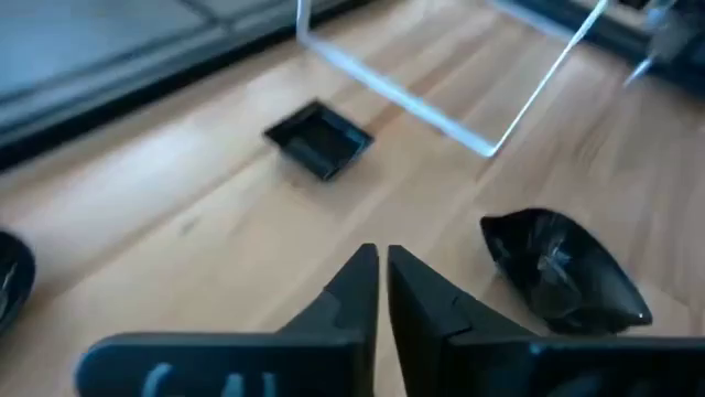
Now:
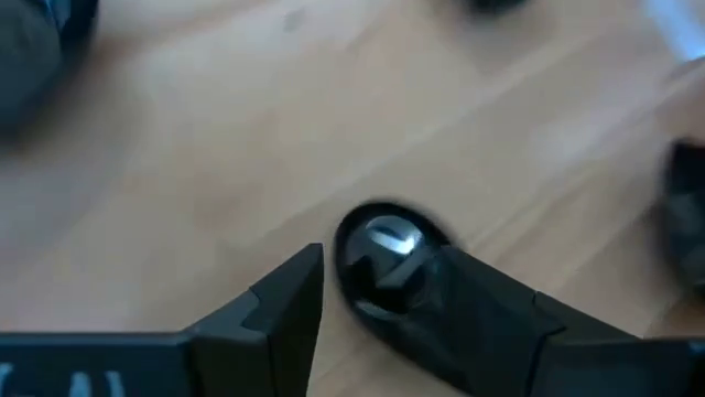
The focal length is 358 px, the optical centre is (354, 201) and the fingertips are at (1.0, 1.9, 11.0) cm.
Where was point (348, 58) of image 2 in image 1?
[236, 239]
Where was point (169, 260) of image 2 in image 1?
out of view
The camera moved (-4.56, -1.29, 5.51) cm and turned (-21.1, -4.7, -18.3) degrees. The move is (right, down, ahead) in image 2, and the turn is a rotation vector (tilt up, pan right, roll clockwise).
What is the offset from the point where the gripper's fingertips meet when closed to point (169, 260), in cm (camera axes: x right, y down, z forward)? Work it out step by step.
Match in image 1: out of view, so can't triangulate
Estimated depth ≈ 12.8 cm
Right of the camera = (x - centre x) * depth / focal length = (169 - 354) * 12.8 / 358 = -6.6 cm
Down from the camera = (y - centre y) * depth / focal length = (260 - 201) * 12.8 / 358 = 2.1 cm
Offset = (right, down, depth) - fingertips = (-6.6, 2.1, 12.8) - (1.0, 1.9, 11.0) = (-7.6, 0.2, 1.8) cm
Between the fingers? no
